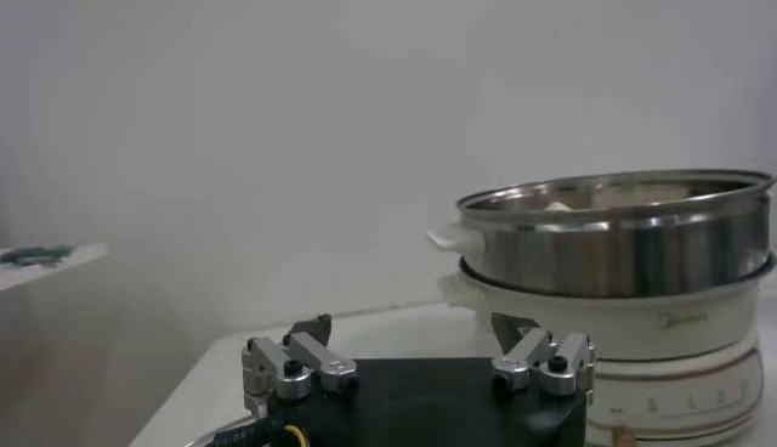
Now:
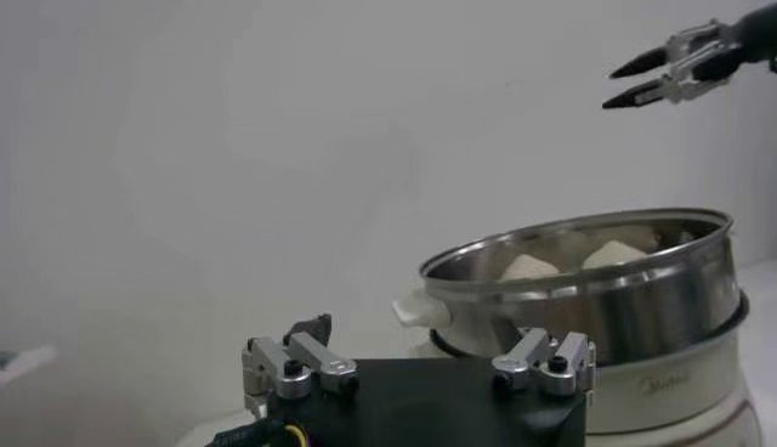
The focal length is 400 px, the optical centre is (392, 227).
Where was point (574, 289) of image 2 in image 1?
[607, 225]
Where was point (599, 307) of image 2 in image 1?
[628, 243]
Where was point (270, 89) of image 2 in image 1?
[321, 21]
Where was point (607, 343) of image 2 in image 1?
[631, 276]
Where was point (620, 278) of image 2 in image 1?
[653, 219]
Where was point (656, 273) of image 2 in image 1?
[689, 218]
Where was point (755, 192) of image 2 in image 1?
out of view
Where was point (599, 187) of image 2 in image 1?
[640, 151]
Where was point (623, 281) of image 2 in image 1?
[655, 221]
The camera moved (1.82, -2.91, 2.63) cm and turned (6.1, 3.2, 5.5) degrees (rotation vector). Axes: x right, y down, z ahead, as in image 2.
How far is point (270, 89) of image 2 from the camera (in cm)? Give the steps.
Same point in image 1: (321, 21)
Lens distortion: small
Corrected for the turn = (321, 21) rotated by (-6.1, -3.2, -5.5) degrees = (285, 78)
Parallax in x = 285 - 270 = 15 px
Pixels from centre = 285 - 392 = -107 px
Depth = (focal length * move right - pixels from centre * move ahead) / parallax = (400 * 1.82 - (-107) * 2.63) / 15 = (728 - (-281.41)) / 15 = 1009.41 / 15 = 67.3 cm
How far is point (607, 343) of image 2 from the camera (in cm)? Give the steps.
Same point in image 1: (631, 276)
Lens distortion: small
Corrected for the turn = (631, 276) rotated by (-6.1, -3.2, -5.5) degrees = (611, 296)
Parallax in y = 296 - 343 = -47 px
Pixels from centre = 296 - 227 = 69 px
Depth = (focal length * move down - pixels from centre * move ahead) / parallax = (400 * (-2.91) - 69 * 2.63) / (-47) = (-1164 - 181.47) / (-47) = -1345.47 / (-47) = 28.6 cm
